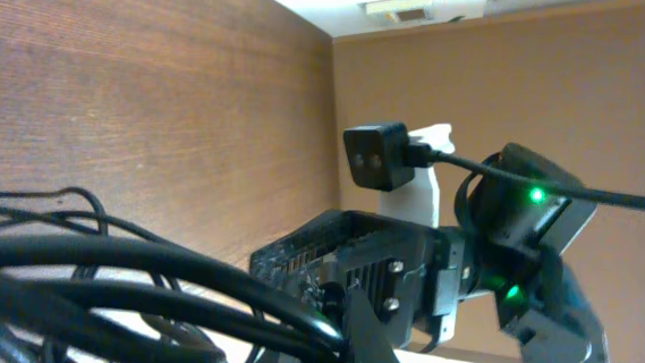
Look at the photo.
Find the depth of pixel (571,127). 78.6 cm
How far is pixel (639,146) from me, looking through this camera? 74.7 cm
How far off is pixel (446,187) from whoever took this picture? 86.6 cm
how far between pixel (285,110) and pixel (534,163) 50.1 cm
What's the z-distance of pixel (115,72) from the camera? 34.5 cm
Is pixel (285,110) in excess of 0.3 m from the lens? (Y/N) Y
